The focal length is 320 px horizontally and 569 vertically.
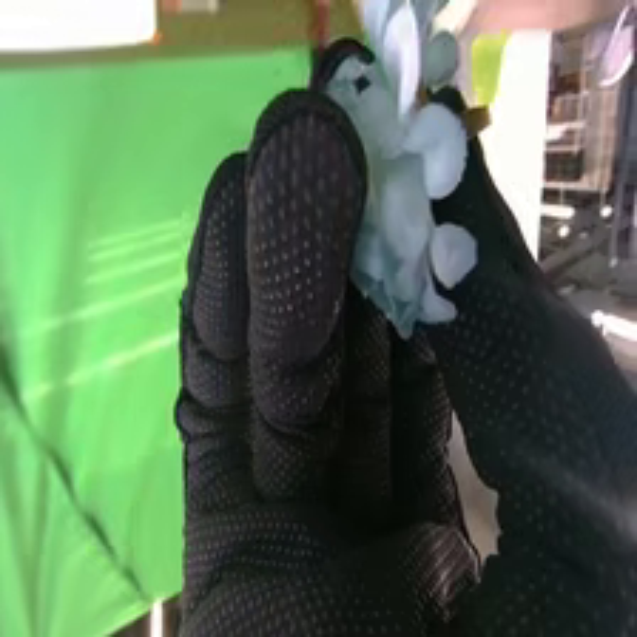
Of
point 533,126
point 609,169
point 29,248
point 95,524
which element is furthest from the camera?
point 609,169

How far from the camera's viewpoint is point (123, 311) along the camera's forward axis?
3.576 ft

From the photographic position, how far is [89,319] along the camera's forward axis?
1.043 meters

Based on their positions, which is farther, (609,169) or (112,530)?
(609,169)

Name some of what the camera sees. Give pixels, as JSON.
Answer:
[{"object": "pale flower", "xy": [405, 186]}]

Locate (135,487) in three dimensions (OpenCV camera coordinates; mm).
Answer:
(-703, 363, 1201)

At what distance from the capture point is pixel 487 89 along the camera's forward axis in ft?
7.456

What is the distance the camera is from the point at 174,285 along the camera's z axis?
116.2 cm

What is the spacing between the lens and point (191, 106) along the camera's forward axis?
3.579 ft

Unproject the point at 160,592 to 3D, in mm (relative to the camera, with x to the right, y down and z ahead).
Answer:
(-661, 638, 1307)

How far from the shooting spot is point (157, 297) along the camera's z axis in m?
1.138

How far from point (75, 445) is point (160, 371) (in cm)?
29.3

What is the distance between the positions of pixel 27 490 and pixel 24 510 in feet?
0.135

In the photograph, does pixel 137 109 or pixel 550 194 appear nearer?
pixel 137 109

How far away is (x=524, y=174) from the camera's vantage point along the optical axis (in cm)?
251.8

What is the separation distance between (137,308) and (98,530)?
1.601ft

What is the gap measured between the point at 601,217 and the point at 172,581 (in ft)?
15.736

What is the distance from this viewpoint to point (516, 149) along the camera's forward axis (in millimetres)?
2452
